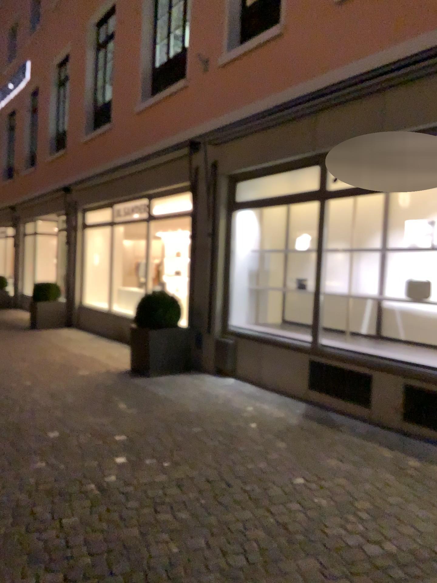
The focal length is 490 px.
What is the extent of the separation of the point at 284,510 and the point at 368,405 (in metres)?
1.94

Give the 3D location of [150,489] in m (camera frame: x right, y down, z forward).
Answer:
(-0.41, 1.24, 2.97)

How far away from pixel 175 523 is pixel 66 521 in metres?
0.58

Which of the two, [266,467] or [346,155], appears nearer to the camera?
[266,467]

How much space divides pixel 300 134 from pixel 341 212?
882 millimetres

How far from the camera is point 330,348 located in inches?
188

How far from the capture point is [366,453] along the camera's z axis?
140 inches

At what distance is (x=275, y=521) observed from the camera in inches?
103

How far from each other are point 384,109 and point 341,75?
0.55 m

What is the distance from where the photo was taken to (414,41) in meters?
3.83

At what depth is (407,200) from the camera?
450 cm

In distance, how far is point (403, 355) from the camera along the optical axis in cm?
429

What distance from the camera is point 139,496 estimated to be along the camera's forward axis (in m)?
2.88

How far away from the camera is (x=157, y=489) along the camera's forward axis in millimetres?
2973

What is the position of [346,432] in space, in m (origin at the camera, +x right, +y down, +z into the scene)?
(1.05, 1.21, 4.02)

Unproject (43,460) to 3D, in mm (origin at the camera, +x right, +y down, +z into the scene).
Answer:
(-1208, 1211, 3402)

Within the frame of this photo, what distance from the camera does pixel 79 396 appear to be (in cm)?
493

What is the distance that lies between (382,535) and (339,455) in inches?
41.0

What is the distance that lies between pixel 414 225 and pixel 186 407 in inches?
107
